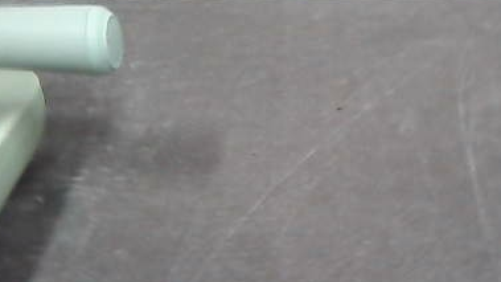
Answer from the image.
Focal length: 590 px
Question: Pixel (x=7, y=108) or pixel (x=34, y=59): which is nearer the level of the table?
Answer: pixel (x=7, y=108)

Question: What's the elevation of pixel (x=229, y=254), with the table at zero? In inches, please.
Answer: 0.0

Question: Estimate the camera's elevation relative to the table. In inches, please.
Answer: 8.4

